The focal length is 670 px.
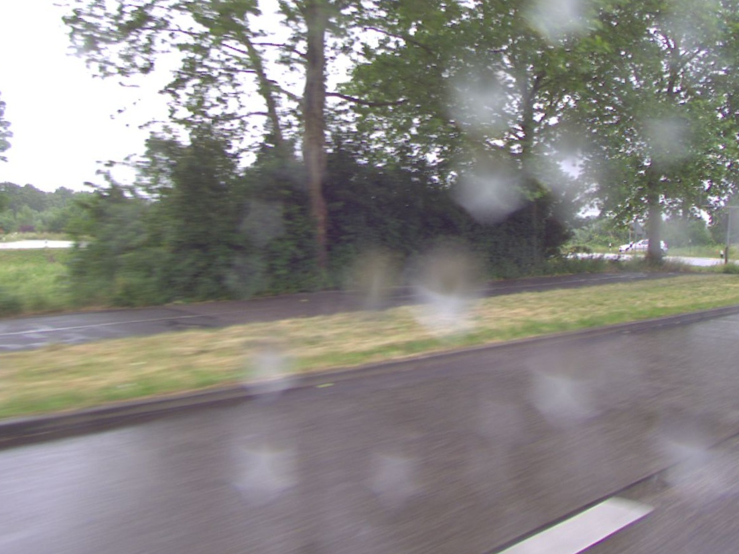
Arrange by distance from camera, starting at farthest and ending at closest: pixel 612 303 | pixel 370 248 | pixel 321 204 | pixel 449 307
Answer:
pixel 370 248
pixel 321 204
pixel 612 303
pixel 449 307

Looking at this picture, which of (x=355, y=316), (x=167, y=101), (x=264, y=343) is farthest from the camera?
(x=167, y=101)

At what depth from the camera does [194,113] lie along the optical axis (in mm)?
17428

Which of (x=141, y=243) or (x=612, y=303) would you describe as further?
(x=141, y=243)

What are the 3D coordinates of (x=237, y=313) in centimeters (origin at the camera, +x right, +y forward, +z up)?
(-239, 1207, -62)

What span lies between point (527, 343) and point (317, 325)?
3.11 meters

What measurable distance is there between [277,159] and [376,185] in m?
4.10

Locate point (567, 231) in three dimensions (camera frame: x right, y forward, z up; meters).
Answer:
(9.93, 33.59, 2.22)

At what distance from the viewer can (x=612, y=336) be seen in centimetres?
1018

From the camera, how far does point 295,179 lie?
53.1ft

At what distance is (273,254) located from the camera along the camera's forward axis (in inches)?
613

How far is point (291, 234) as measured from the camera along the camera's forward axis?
16217 millimetres

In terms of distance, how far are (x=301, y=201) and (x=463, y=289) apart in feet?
16.3

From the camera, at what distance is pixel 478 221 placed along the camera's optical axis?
22622mm

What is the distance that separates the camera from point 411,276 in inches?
761

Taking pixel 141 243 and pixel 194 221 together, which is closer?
pixel 194 221

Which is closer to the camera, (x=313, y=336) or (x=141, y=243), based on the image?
(x=313, y=336)

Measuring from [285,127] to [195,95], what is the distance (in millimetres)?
3084

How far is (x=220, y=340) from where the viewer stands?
8449 mm

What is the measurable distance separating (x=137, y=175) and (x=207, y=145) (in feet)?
5.34

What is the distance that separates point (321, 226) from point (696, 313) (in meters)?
8.67

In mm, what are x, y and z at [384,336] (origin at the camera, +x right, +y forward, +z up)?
(211, 9118, -773)

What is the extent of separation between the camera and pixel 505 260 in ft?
77.5
